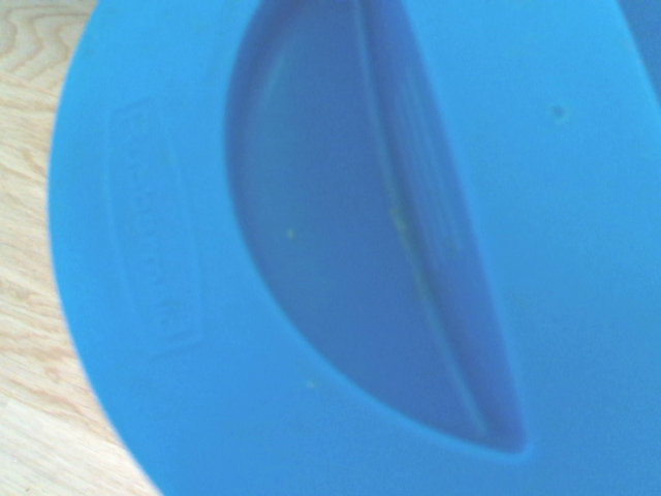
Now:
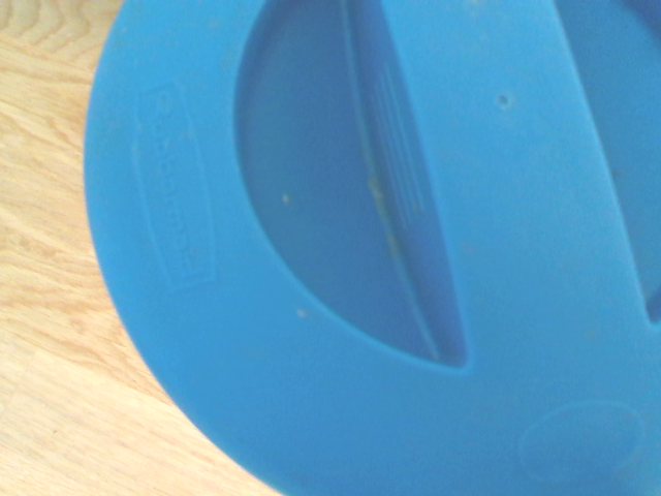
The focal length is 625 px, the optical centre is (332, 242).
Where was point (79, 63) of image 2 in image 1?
[56, 91]
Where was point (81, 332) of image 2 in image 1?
[56, 381]
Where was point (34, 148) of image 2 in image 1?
[9, 182]
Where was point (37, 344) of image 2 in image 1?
[10, 394]
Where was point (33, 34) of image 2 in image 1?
[9, 61]
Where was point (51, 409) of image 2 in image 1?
[24, 465]
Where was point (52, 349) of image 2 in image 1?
[25, 400]
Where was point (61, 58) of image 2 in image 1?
[38, 86]
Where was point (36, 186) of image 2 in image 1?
[10, 223]
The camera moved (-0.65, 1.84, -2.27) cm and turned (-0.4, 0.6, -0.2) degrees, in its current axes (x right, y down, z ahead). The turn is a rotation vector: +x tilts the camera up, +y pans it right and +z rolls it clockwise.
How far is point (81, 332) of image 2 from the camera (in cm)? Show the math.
Same point in image 1: (56, 381)
Lens distortion: small
With the camera's turn undone = (56, 381) rotated by (0.4, -0.6, 0.2) degrees = (48, 376)
Shift in y = 376 − 332 = 44 px
Pixels from centre = 376 − 242 = 134 px
Depth = (focal length × move down − pixels from centre × move ahead) ÷ shift = (625 × 1.84 − 134 × (-2.27)) ÷ 44 = (1150 − (-304.18)) ÷ 44 = 1454.18 ÷ 44 = 33.0 cm
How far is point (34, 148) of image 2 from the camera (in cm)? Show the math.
Same point in image 1: (9, 182)
Lens distortion: small
With the camera's turn undone = (9, 182) rotated by (0.4, -0.6, 0.2) degrees = (1, 176)
Shift in x = 1 − 34 = -33 px
Pixels from centre = 1 − 332 = -331 px
Depth = (focal length × move right − pixels from centre × move ahead) ÷ shift = (625 × (-0.65) − (-331) × (-2.27)) ÷ (-33) = (-406.25 − 751.37) ÷ (-33) = -1157.62 ÷ (-33) = 35.1 cm
